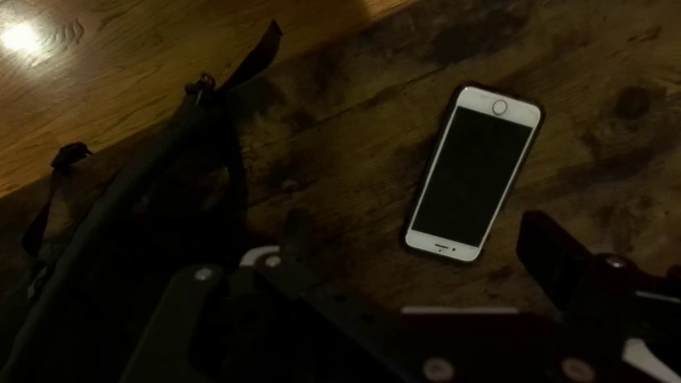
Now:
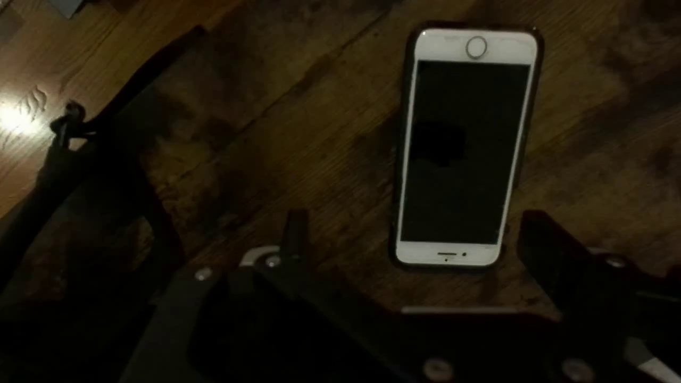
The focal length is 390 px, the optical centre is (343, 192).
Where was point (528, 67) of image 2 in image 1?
[531, 128]
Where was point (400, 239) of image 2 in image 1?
[411, 228]
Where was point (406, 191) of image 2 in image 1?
[424, 194]
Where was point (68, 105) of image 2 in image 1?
[202, 74]
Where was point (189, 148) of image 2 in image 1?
[276, 126]
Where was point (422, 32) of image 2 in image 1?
[465, 87]
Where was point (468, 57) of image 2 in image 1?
[492, 112]
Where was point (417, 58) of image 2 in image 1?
[457, 104]
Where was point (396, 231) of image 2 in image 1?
[409, 221]
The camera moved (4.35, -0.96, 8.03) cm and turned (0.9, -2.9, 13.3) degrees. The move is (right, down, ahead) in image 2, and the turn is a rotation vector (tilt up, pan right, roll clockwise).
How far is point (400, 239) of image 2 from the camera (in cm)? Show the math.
Same point in image 1: (411, 228)
Lens distortion: small
Corrected for the turn = (411, 228) rotated by (-0.9, 2.9, -13.3) degrees = (439, 215)
Shift in x = 439 - 400 = 39 px
Pixels from centre = 439 - 343 = 96 px
Depth = (focal length * move right - pixels from centre * move ahead) / shift = (390 * 4.35 - 96 * 8.03) / 39 = (1696.5 - 770.88) / 39 = 925.62 / 39 = 23.7 cm
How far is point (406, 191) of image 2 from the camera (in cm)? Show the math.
Same point in image 1: (424, 194)
Lens distortion: small
Corrected for the turn = (424, 194) rotated by (-0.9, 2.9, -13.3) degrees = (444, 179)
Shift in x = 444 - 406 = 38 px
Pixels from centre = 444 - 343 = 101 px
Depth = (focal length * move right - pixels from centre * move ahead) / shift = (390 * 4.35 - 101 * 8.03) / 38 = (1696.5 - 811.03) / 38 = 885.47 / 38 = 23.3 cm
